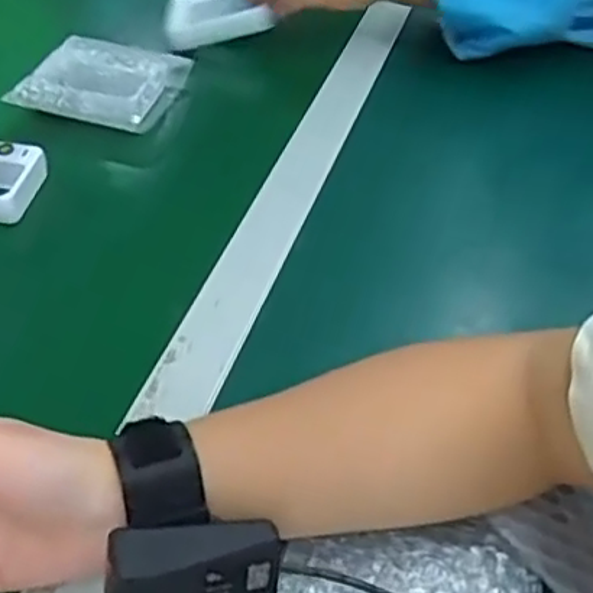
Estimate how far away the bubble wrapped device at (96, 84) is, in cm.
68.5
